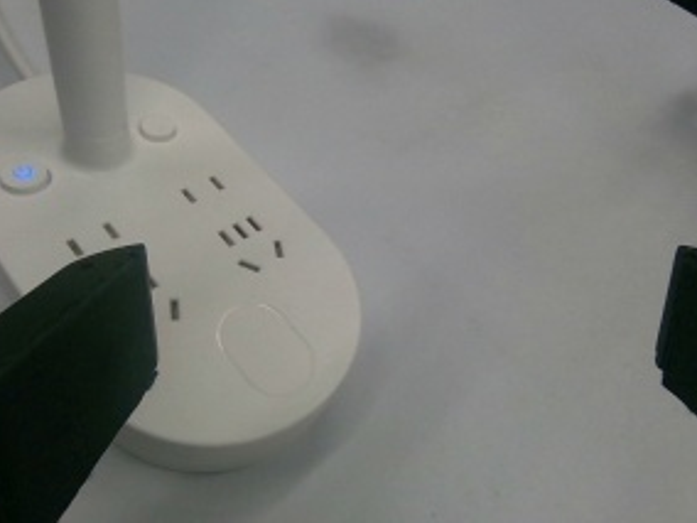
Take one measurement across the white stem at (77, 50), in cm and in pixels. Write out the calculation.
Actual size ≈ 2.1 cm
Edges: (50, 53), (121, 46)
Apparent size = √((121 - 50)² + (53 - 46)²) = 71 px
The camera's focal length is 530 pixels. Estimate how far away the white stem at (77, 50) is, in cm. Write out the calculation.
Distance from the camera = focal length × actual size / apparent size = 530 × 2.1 / 71 = 15.7 cm
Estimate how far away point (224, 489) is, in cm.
17.6
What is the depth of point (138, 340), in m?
0.08
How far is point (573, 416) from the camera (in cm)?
22.7
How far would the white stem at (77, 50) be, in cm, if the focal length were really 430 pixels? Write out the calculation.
Distance from the camera = focal length × actual size / apparent size = 430 × 2.1 / 71 = 12.7 cm
